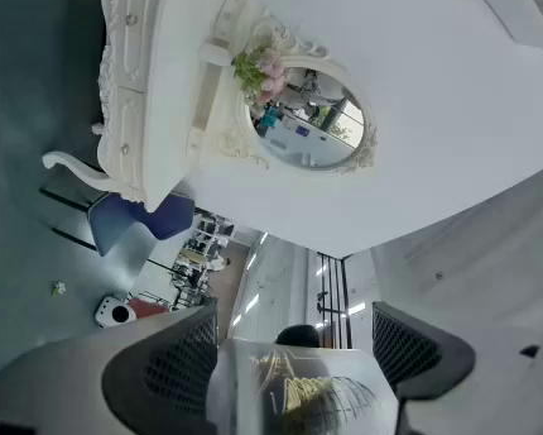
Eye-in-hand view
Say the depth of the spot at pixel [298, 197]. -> The spot at pixel [298, 197] sits about 107.3 cm away.
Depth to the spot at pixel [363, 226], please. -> 117.4 cm or so.
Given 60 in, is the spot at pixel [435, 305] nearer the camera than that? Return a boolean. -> False
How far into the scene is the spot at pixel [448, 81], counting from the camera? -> I'd say 49.8 cm.
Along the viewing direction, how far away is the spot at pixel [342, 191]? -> Approximately 97.6 cm.
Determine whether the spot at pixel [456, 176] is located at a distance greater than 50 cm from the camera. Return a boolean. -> True
